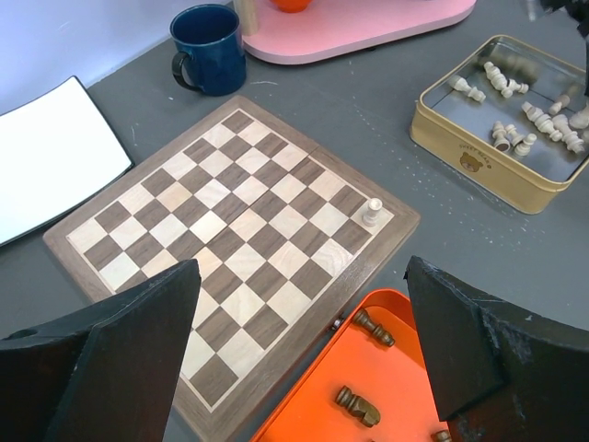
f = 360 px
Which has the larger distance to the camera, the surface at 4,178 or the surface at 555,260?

surface at 4,178

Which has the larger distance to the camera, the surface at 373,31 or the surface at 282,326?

surface at 373,31

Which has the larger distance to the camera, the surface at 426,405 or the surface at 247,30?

surface at 247,30

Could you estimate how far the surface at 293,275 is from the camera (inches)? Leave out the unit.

13.6

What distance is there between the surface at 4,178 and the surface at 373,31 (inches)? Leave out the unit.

20.7

